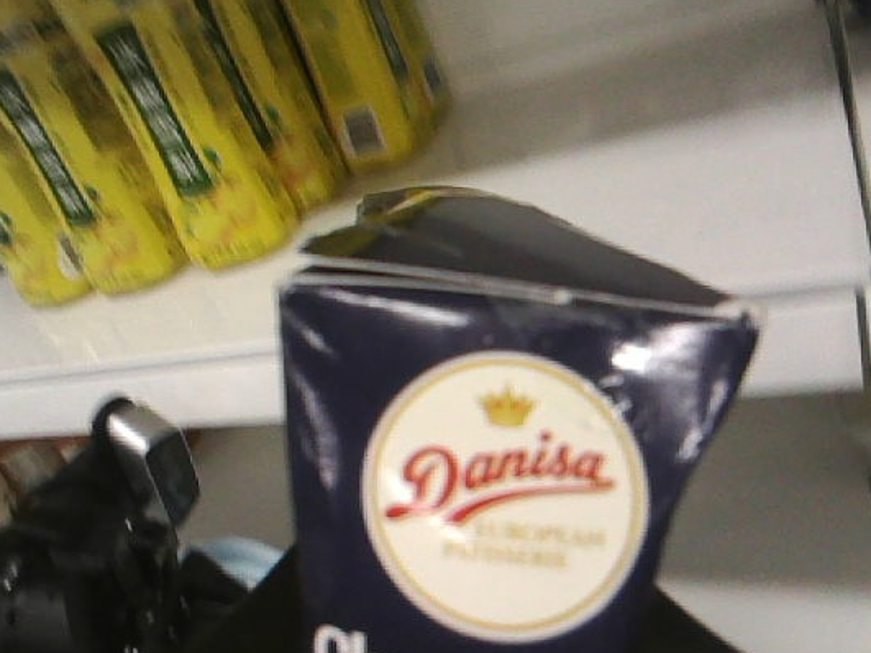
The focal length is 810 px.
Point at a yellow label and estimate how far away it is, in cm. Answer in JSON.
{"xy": [138, 31], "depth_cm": 40.9}
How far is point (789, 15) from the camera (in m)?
0.537
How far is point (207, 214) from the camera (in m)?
0.461
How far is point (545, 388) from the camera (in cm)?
7.0
